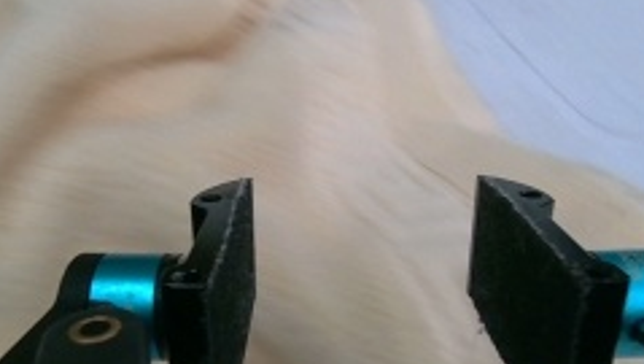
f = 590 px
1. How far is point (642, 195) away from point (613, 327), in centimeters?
17.4 cm
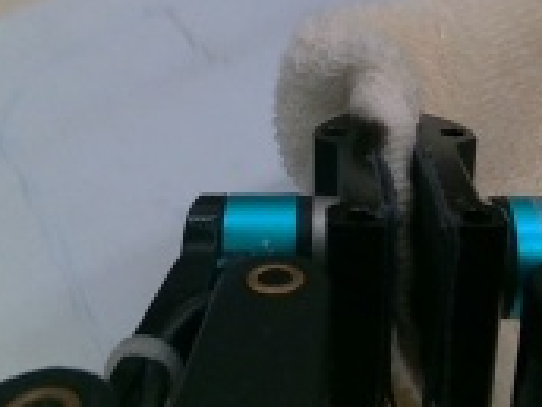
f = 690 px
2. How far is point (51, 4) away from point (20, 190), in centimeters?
8.1 cm
